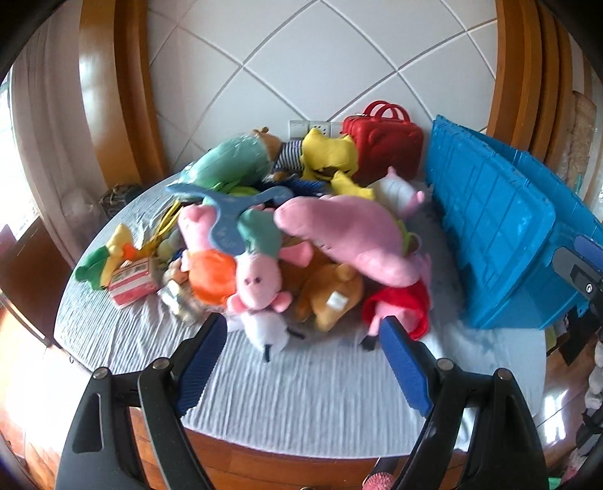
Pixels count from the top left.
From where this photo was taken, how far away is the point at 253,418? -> about 28 cm
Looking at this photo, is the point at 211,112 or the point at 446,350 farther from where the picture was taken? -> the point at 211,112
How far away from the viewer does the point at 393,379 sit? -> about 32 cm
